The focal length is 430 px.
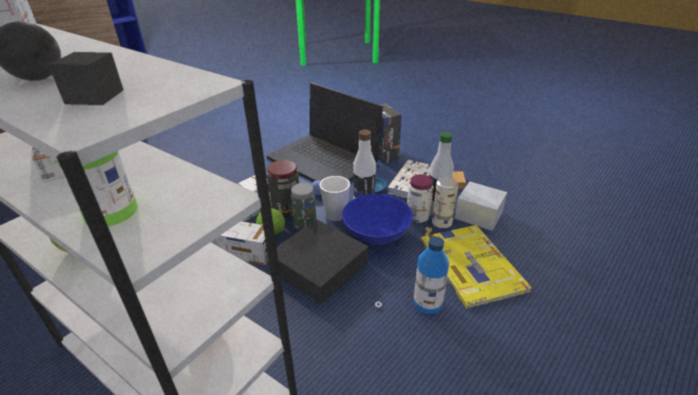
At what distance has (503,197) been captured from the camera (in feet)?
3.759

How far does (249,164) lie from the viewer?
4.695 ft

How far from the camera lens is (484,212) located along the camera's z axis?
44.26 inches

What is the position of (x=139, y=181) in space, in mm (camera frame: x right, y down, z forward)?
(-265, -20, 549)

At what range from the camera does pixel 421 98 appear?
1.881 meters

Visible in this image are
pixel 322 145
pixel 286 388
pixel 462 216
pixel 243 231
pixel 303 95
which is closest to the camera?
pixel 286 388

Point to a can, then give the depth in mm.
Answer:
(444, 202), 1097 mm

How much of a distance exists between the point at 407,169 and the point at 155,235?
3.221ft

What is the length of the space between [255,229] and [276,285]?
46.5 centimetres

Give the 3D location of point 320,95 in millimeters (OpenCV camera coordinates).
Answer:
(-97, -346, 1476)

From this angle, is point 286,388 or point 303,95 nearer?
point 286,388

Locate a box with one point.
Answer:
[389, 135]

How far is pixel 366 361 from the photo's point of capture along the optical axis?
0.825m

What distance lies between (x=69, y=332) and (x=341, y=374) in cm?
56.7

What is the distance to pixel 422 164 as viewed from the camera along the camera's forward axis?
1377 mm

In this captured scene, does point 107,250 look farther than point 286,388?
No

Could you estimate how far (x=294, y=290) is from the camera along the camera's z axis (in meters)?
0.975

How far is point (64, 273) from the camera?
613mm

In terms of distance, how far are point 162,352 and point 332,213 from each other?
0.694m
